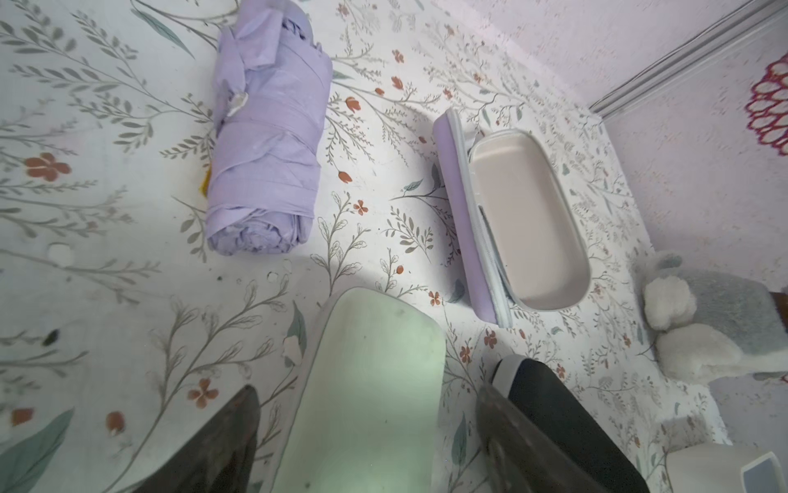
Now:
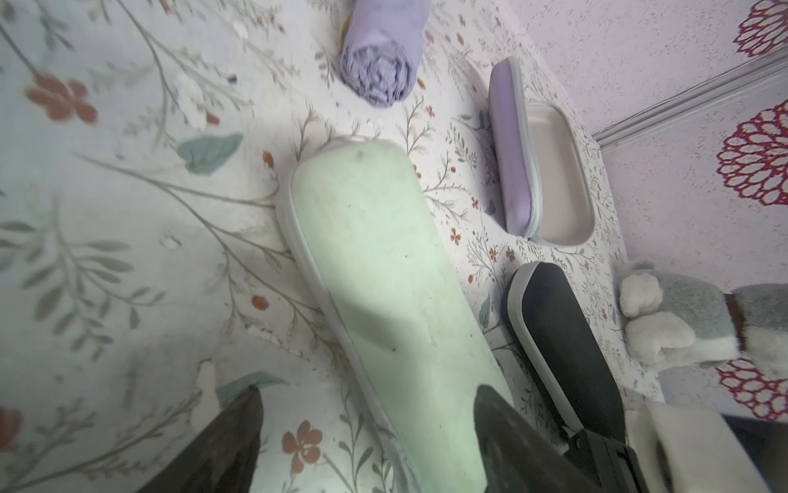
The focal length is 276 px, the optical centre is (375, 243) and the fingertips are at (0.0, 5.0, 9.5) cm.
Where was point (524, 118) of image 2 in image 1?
[471, 194]
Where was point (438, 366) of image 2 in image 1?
out of view
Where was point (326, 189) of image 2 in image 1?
out of view
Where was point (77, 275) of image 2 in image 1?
out of view
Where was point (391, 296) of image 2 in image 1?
out of view
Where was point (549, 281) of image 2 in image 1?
[536, 385]
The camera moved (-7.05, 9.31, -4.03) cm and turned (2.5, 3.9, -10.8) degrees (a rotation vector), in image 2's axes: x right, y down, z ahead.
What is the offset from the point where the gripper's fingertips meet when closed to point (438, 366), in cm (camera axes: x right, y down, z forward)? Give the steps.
In image 1: out of view, so can't triangulate
Depth ≈ 13.3 cm
Right of the camera ≈ 3.0 cm
Down from the camera ≈ 5.5 cm
Offset = (right, down, depth) − fingertips = (3.0, 5.5, 13.3) − (0.0, 5.0, 9.5) = (3.0, 0.5, 3.8) cm
Between the fingers? no
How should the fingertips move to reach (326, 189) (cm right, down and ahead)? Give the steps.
In image 1: out of view, so can't triangulate
Depth ≈ 12.1 cm
Right of the camera ≈ -2.2 cm
Down from the camera ≈ -2.2 cm
Offset = (right, down, depth) − fingertips = (-2.2, -2.2, 12.1) − (0.0, 5.0, 9.5) = (-2.2, -7.2, 2.6) cm
Between the fingers? no
